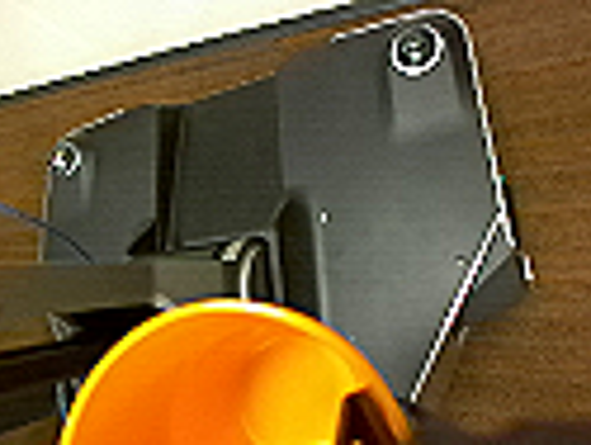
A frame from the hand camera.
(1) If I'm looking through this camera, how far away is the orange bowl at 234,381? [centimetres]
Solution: 17.1
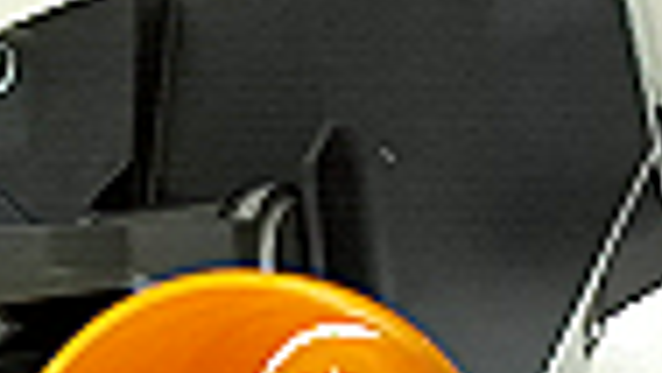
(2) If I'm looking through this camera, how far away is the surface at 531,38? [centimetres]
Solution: 42.9
